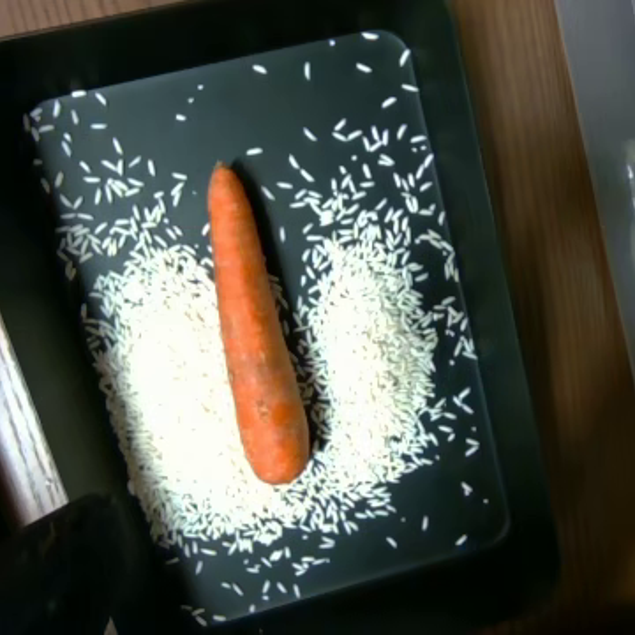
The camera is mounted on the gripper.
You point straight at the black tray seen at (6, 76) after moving 5.6 inches to the left and 2.4 inches up.
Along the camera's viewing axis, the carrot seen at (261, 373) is 9.5 inches out.
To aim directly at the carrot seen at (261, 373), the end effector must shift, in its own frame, down.
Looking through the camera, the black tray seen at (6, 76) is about 8.4 inches away.
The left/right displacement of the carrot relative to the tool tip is 2.0 inches to the left.
